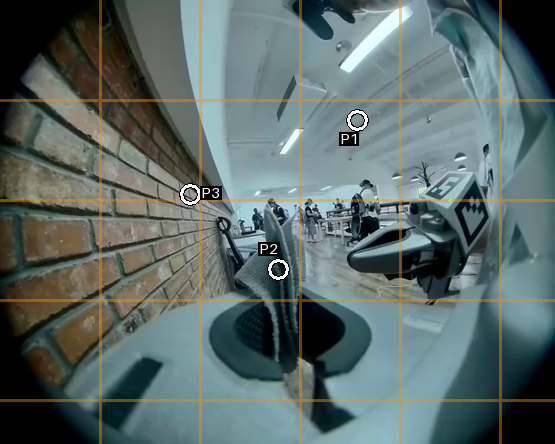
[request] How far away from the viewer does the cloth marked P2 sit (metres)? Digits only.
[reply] 0.08
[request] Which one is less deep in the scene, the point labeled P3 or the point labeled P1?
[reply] point labeled P3
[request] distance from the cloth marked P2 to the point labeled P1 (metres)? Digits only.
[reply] 4.45
